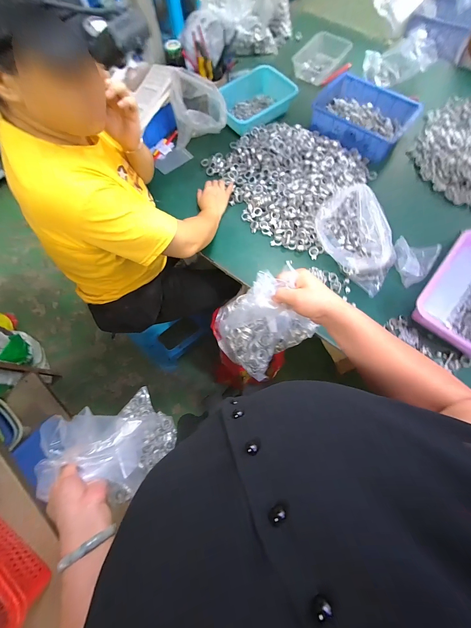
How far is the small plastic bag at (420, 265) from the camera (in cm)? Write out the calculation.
Edge pixels: (405, 239), (405, 288)
True span ~ 13.3 cm
Span in pixels = 288 - 239 = 49 px
Focal length ~ 240 px
Depth = focal length * true span / span in pixels = 240 * 13.3 / 49 = 65.1 cm
